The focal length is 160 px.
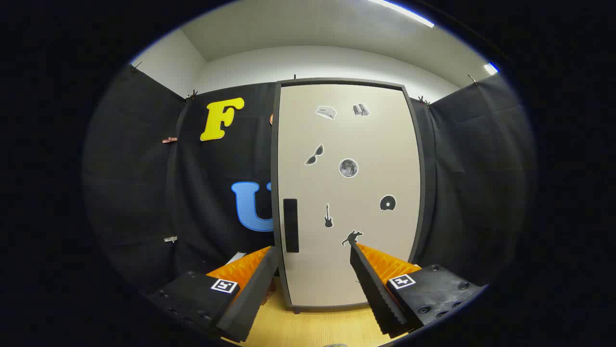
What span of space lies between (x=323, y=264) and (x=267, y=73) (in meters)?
1.376

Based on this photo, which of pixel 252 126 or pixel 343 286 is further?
pixel 252 126

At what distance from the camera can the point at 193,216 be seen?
30.96 inches

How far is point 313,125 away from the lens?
34.8cm

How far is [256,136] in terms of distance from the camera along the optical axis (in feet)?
2.585

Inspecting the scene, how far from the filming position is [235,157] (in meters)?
0.789

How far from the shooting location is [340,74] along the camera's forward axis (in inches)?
40.86

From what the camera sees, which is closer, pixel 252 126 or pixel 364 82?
pixel 364 82

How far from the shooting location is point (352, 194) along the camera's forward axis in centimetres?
33.6

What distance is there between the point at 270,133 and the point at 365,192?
649 millimetres

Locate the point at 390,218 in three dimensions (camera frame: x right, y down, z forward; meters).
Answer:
(0.184, 0.104, 0.328)

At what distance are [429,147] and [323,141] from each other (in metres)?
0.961

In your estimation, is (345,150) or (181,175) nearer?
(345,150)

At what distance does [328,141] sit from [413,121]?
9.47 inches

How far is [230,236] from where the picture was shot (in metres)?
0.785

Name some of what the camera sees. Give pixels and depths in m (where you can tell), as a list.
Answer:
- cabinet [346,193]: 0.337 m
- light wooden tabletop [312,328]

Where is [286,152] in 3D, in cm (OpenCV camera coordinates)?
(-5.8, -7.2, 34.9)

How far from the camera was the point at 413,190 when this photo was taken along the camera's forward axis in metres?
0.323
